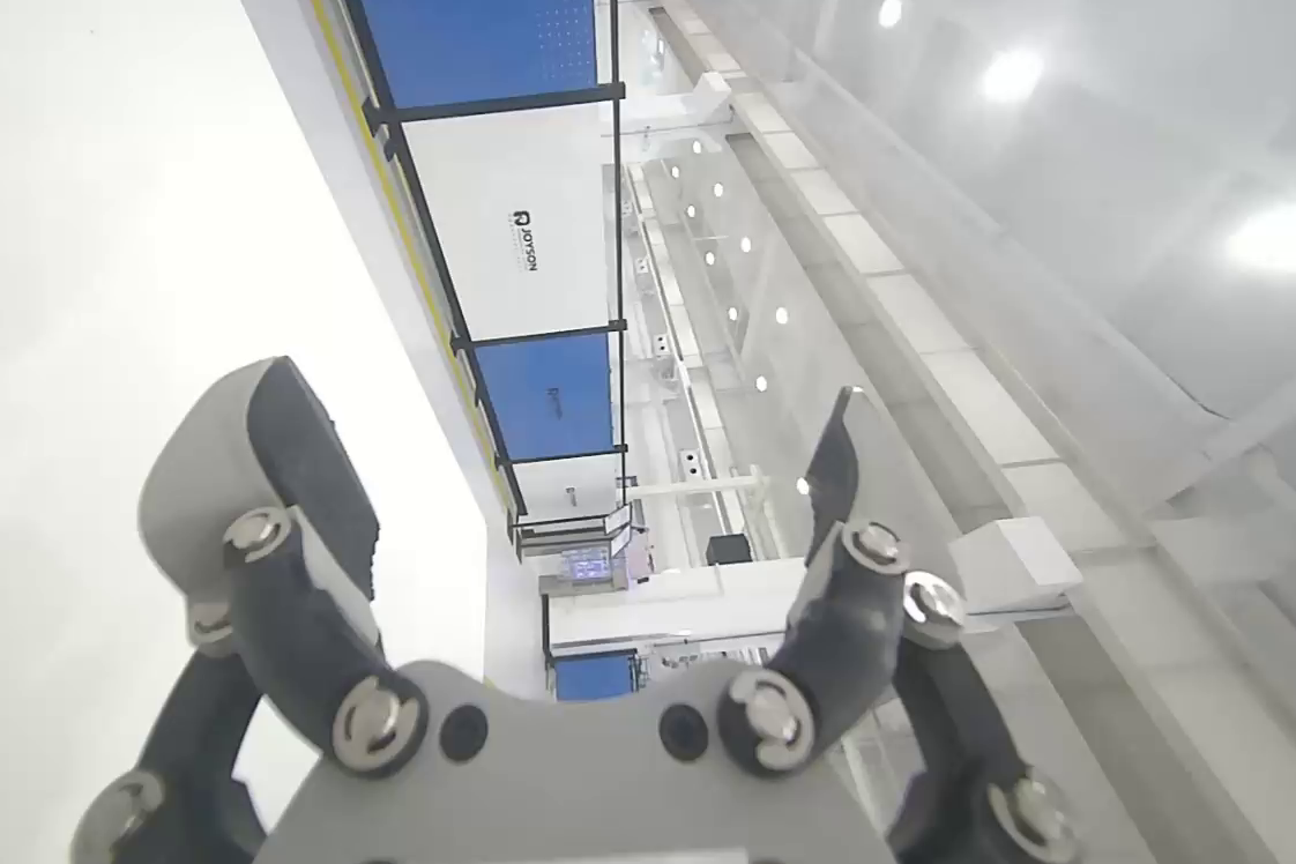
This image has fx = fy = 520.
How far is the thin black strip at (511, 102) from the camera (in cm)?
213.4
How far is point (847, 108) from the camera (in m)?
5.896
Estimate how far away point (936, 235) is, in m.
4.937
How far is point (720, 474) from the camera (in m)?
6.564
